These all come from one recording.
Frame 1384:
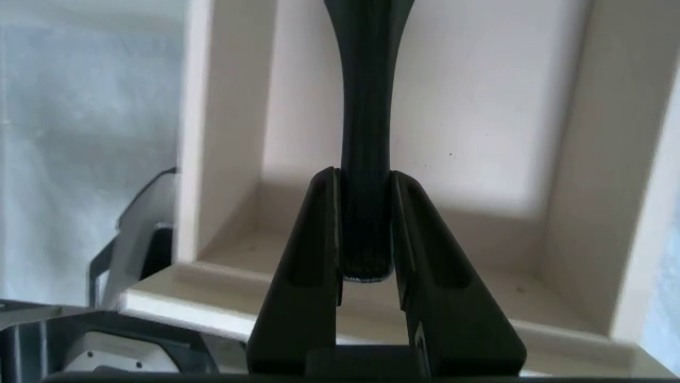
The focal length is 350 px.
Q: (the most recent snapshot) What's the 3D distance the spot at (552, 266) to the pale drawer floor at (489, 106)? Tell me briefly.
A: Best guess: 7.1 inches.
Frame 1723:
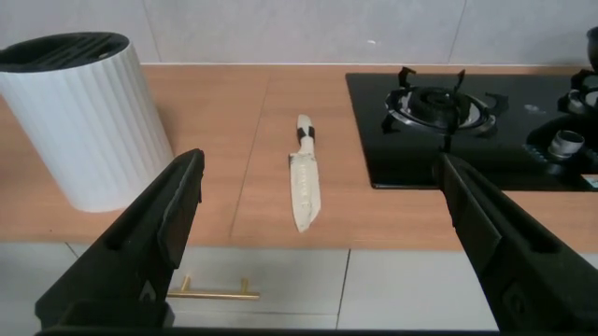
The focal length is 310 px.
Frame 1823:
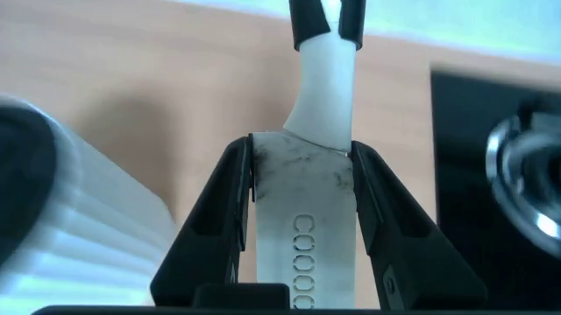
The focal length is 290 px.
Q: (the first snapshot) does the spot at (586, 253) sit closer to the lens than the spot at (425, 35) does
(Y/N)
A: Y
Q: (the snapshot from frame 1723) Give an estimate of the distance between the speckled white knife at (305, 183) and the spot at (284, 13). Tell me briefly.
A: It's about 20.7 inches.
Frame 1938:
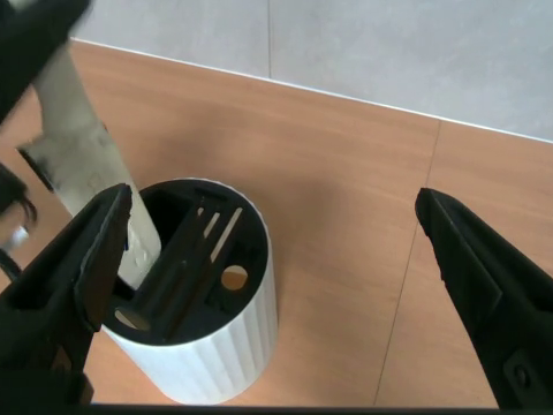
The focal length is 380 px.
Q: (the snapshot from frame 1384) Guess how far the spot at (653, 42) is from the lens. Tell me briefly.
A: Around 9.7 inches.
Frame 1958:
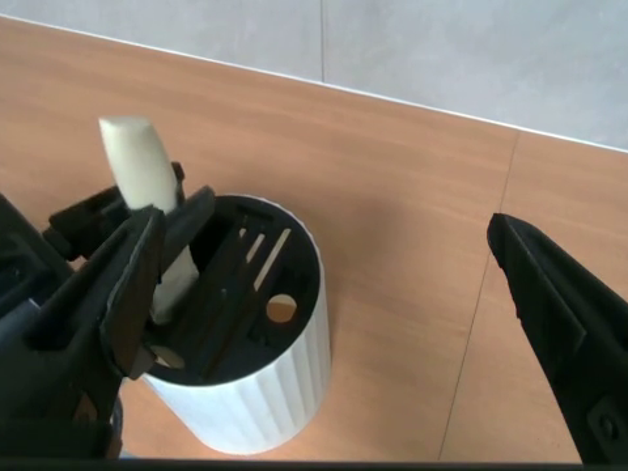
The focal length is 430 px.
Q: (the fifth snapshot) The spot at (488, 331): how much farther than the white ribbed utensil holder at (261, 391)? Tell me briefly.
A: Approximately 7.8 inches.
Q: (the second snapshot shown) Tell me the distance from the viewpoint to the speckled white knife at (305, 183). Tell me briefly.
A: Roughly 17.2 inches from the viewpoint.
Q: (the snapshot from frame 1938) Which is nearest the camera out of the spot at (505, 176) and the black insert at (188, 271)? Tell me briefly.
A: The black insert at (188, 271) is closer.
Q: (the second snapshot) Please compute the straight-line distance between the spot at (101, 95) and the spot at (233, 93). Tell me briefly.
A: It comes to 14.8 inches.
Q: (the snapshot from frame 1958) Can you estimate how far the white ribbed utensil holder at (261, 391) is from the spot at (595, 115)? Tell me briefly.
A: Around 22.5 inches, point to point.
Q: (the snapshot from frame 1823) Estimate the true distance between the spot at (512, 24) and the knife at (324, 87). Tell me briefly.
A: Roughly 20.7 inches in a straight line.
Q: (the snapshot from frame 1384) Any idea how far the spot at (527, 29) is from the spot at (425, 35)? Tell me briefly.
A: They're about 4.1 inches apart.
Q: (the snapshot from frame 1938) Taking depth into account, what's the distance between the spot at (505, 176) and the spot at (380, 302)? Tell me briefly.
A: Estimated: 12.0 inches.
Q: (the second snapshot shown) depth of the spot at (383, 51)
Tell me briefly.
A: Depth: 32.2 inches.
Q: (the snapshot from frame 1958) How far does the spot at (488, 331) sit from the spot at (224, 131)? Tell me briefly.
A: My estimate is 19.3 inches.
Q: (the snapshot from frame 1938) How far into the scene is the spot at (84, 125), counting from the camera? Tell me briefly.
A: Close to 7.3 inches.
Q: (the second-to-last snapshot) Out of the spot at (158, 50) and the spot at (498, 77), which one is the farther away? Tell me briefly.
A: The spot at (158, 50) is deeper.
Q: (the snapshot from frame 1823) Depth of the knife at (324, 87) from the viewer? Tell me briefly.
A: The camera is 5.0 inches from the knife at (324, 87).
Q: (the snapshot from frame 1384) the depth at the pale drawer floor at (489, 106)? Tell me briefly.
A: Depth: 15.2 inches.
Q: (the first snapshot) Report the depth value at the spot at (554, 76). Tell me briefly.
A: It's roughly 14.4 inches from the lens.
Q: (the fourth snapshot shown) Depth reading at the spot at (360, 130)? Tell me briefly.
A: Somewhere near 25.4 inches.
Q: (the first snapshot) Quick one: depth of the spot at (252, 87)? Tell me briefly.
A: Around 14.4 inches.
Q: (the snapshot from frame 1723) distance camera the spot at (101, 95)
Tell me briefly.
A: 13.2 inches.
